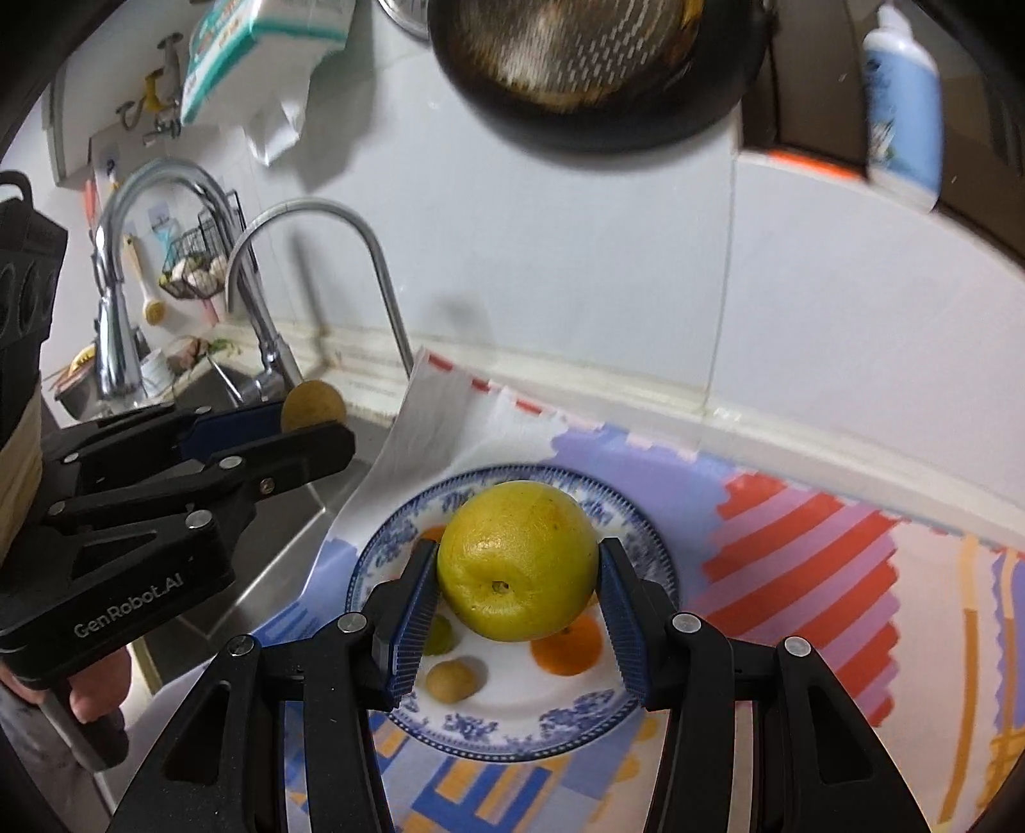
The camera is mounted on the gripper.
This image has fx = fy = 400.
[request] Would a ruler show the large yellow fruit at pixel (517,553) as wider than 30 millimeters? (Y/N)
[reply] Y
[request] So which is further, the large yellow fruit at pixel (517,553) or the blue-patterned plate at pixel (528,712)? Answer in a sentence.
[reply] From the camera's viewpoint, the farther of the large yellow fruit at pixel (517,553) and the blue-patterned plate at pixel (528,712) is the blue-patterned plate.
